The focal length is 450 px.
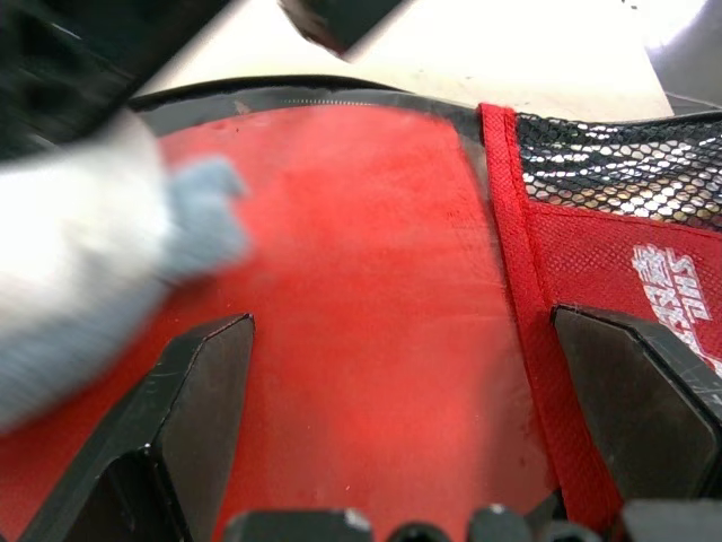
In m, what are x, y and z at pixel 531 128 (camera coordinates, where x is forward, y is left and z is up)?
(0.144, -0.056, 0.048)

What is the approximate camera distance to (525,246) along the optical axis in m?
0.118

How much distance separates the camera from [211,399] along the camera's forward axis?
75 millimetres

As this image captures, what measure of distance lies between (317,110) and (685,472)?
0.133 metres

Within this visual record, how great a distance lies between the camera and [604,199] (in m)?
0.130

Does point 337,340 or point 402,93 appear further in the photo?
point 402,93

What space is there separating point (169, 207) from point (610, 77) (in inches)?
7.50

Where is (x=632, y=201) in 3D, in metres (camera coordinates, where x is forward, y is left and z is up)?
(0.130, -0.080, 0.022)

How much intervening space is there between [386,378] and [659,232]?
0.284 feet

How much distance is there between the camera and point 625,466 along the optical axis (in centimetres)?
7.6

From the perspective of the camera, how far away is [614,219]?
12.3 cm

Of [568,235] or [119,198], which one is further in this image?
[568,235]

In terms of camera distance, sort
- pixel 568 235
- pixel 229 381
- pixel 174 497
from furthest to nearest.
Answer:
1. pixel 568 235
2. pixel 229 381
3. pixel 174 497

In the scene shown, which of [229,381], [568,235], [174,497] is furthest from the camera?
[568,235]

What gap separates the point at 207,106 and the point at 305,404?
105 mm

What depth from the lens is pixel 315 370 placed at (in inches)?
4.03

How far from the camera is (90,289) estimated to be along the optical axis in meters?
0.075

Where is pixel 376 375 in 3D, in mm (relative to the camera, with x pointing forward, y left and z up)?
(102, -4, -23)

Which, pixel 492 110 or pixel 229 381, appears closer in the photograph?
pixel 229 381

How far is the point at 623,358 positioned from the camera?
3.00 inches

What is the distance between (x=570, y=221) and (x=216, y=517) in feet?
0.363

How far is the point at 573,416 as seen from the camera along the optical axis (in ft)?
0.316
